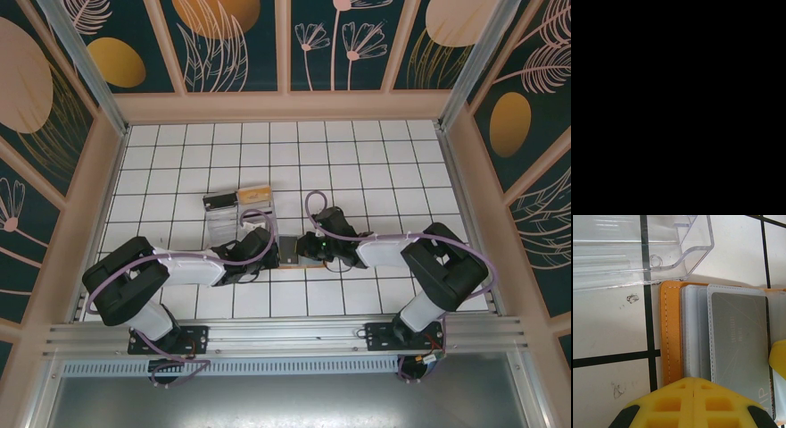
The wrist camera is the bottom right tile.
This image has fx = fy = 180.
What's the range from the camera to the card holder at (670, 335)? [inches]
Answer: I'd estimate 3.7 inches.
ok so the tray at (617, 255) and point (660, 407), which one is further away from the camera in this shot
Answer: The tray at (617, 255) is more distant.
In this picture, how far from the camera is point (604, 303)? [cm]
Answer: Approximately 8.9 centimetres.
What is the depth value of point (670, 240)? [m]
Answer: 0.106 metres or so.
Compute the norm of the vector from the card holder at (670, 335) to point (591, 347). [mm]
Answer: Looks like 38 millimetres.
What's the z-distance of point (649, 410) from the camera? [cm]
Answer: It's roughly 6.3 centimetres from the lens.
